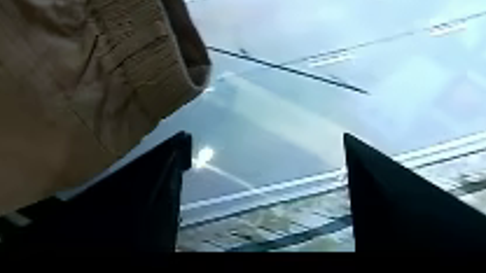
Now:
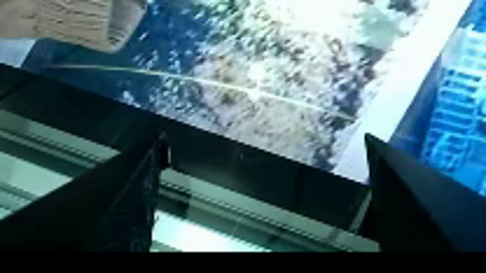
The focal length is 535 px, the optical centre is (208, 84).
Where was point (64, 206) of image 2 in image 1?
on the gripper
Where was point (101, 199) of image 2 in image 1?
on the gripper
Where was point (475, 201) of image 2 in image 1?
on the gripper
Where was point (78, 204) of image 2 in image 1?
on the gripper
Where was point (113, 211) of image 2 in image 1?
on the gripper
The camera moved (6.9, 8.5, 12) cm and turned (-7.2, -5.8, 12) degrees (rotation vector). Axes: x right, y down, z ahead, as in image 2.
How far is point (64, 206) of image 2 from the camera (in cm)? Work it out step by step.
Same point in image 1: it moves with the camera, so can't triangulate
Depth ≈ 11.4 cm
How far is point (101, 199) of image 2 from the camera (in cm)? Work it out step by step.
Same point in image 1: it moves with the camera, so can't triangulate
Depth ≈ 11.8 cm
